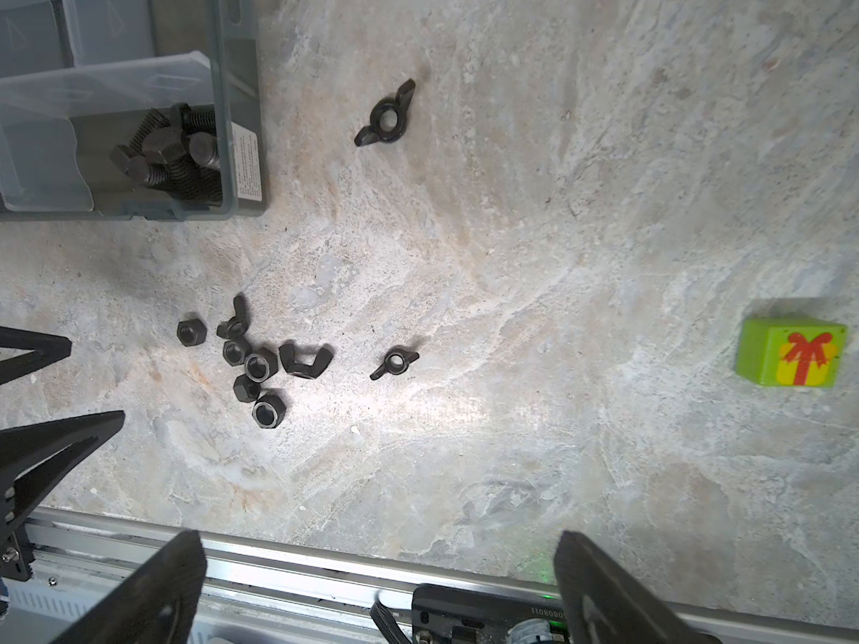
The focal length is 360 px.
Along the gripper's forward direction, how far do the fingertips have left to the containers @ (226, 110)? 153 millimetres
How far are the fingers' ends from the green cube @ (793, 357)? 219 millimetres
The containers @ (226, 110): left or right of the hand? left
How far is the containers @ (226, 110) from the tool's pointing line, up or down, in the wrist camera image? up 103 millimetres
